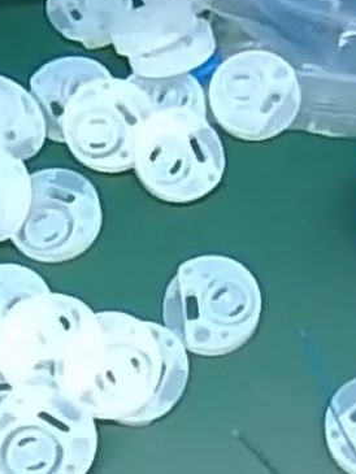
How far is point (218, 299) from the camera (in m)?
0.267
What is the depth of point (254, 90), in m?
0.293
